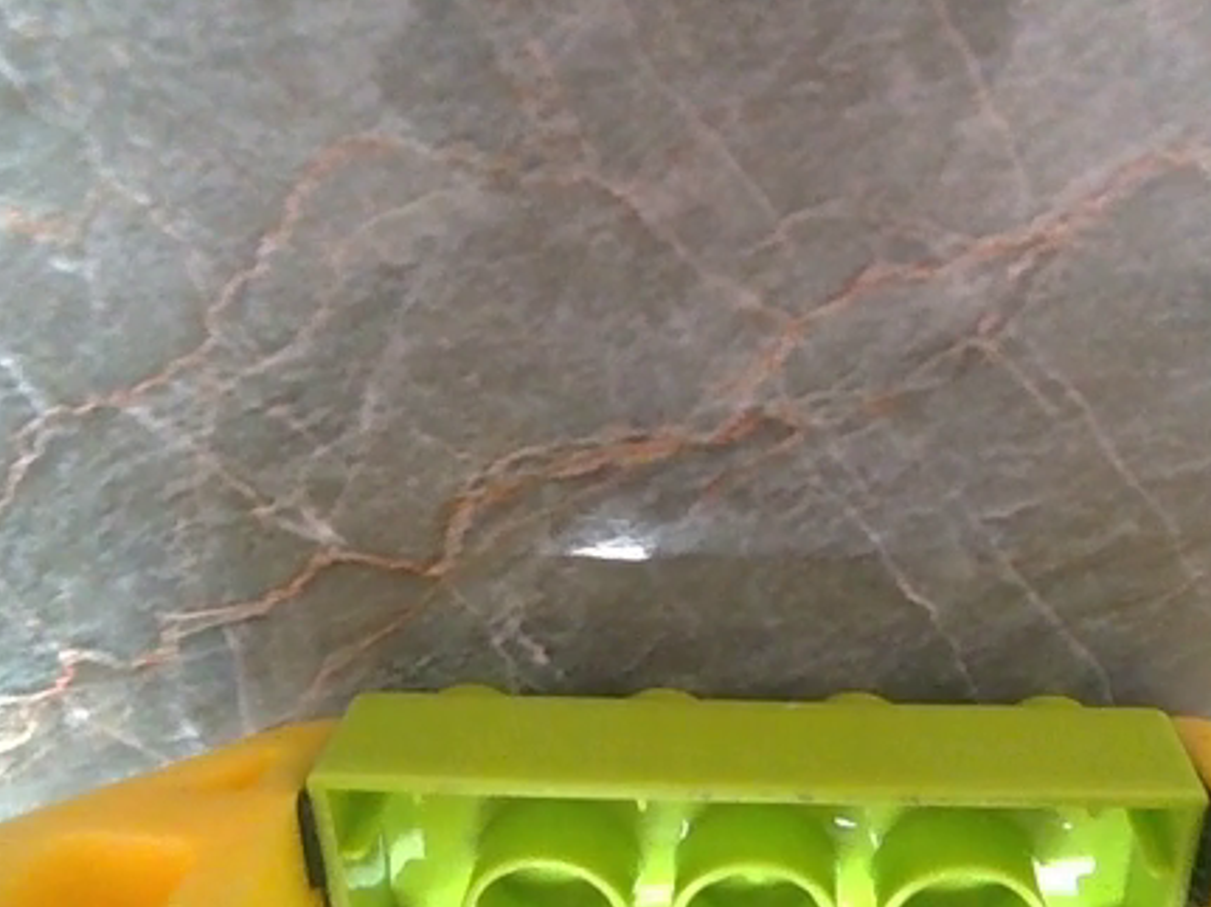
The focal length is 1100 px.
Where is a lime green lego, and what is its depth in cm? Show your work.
Location: (661, 866)
Edge pixels: (324, 867), (1187, 867)
Span in pixels = 1187 - 324 = 863 px
Physical span ≈ 6.3 cm
Depth = focal length · physical span / span in pixels = 1100 · 6.3 / 863 = 8.0 cm
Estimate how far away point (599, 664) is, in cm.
9.0
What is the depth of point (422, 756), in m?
0.078
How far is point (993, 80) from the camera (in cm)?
7.3
